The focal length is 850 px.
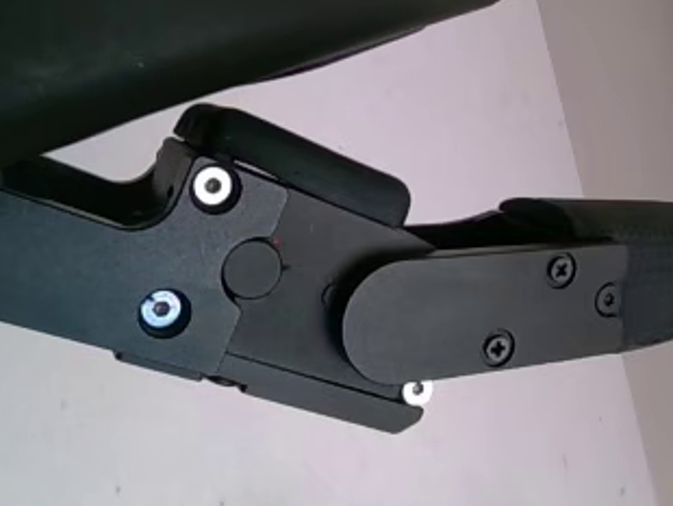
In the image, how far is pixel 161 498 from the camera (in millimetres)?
247

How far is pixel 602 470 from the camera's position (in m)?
0.547

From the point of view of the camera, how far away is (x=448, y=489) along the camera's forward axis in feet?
1.251

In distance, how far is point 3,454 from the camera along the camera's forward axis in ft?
0.684

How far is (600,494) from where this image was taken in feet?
1.775

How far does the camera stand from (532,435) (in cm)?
46.2

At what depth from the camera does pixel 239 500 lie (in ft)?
0.899

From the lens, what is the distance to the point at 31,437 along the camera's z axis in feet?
0.706
